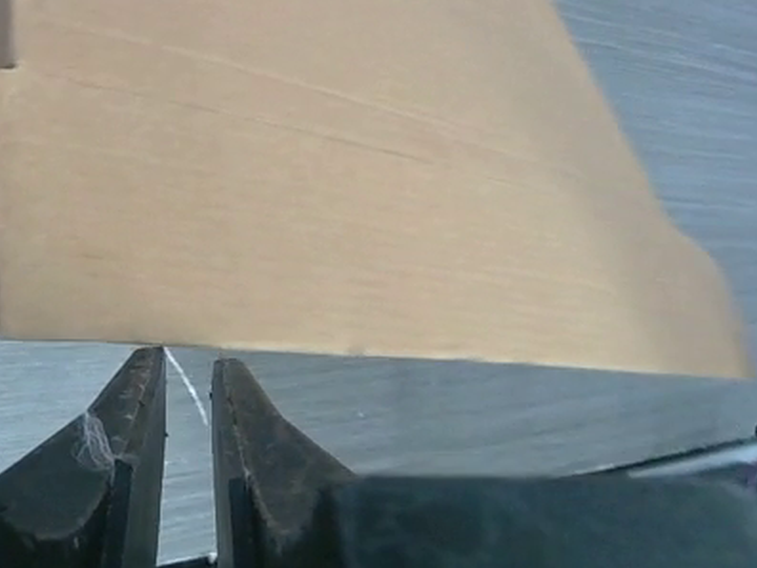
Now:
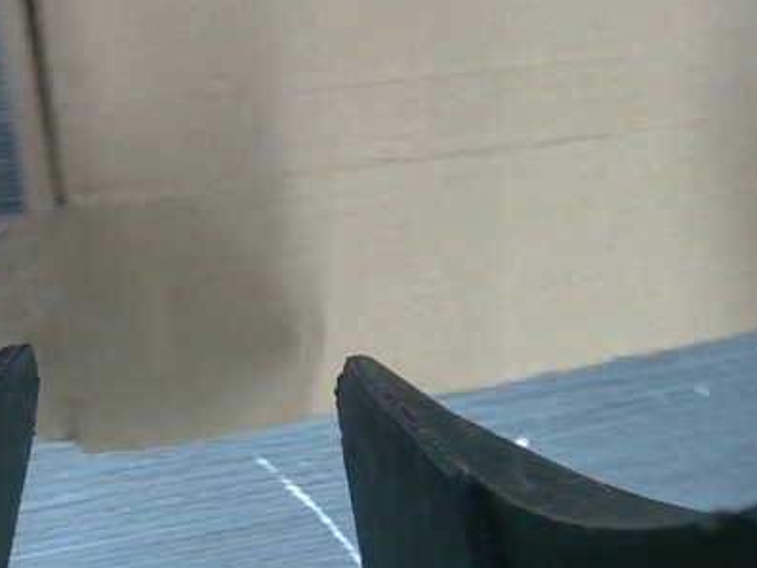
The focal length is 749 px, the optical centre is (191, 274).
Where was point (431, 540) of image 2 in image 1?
on the gripper
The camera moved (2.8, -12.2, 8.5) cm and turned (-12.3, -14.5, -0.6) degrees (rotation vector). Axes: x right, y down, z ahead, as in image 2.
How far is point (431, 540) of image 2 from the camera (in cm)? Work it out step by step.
In image 1: it moves with the camera, so can't triangulate
Depth by eye ≈ 9.0 cm
